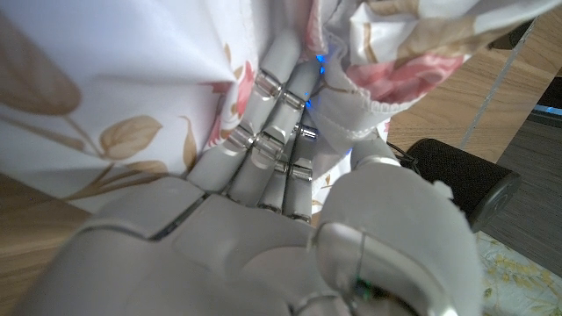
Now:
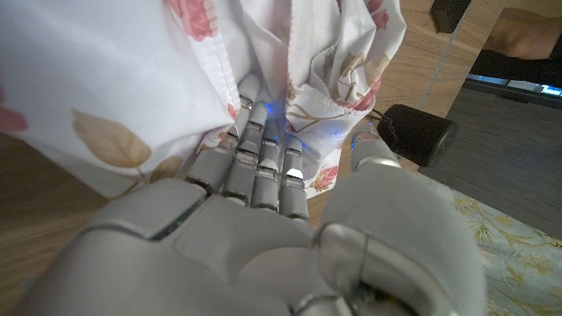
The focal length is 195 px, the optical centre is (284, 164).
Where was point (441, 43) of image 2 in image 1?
[495, 63]
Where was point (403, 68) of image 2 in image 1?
[436, 93]
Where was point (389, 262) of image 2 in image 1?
moved
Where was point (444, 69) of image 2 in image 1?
[500, 97]
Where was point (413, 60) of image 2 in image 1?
[451, 83]
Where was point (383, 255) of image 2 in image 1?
moved
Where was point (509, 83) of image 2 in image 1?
out of view
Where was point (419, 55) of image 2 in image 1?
[460, 77]
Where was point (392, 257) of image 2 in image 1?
moved
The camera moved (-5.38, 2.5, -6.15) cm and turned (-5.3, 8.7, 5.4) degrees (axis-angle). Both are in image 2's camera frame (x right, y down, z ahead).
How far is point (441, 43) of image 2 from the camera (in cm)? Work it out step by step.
Match in image 1: (495, 63)
Lens distortion: small, but non-square pixels can throw off triangulation
Depth by eye: about 34.1 cm
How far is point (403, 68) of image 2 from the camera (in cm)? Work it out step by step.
Match in image 1: (436, 93)
Lens distortion: small, but non-square pixels can throw off triangulation
Depth by eye: about 31.2 cm
